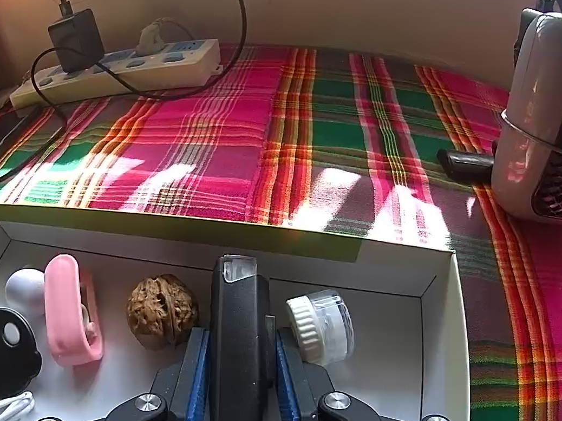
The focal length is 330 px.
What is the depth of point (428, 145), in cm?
20.4
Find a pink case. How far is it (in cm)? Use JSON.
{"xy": [70, 316], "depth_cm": 12.0}
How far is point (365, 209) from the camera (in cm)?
16.8
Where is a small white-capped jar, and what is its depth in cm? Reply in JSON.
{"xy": [319, 327], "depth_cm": 10.5}
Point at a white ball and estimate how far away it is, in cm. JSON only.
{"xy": [24, 289], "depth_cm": 13.1}
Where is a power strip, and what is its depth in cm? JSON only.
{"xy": [126, 67], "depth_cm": 27.5}
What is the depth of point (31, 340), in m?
0.125
